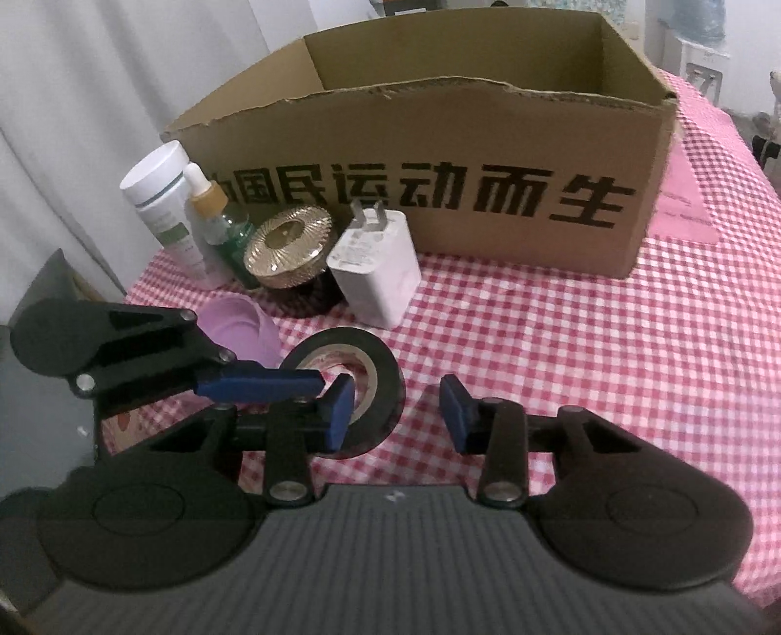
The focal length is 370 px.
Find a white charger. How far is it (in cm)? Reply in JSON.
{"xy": [376, 274], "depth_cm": 16.5}
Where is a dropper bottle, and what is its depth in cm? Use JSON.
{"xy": [218, 219], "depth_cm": 19.7}
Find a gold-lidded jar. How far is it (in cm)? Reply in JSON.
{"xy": [290, 249], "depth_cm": 18.9}
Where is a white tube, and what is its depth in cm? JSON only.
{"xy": [161, 194], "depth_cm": 18.7}
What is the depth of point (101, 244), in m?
0.815
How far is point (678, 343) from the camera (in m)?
0.148
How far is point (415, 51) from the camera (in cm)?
29.5
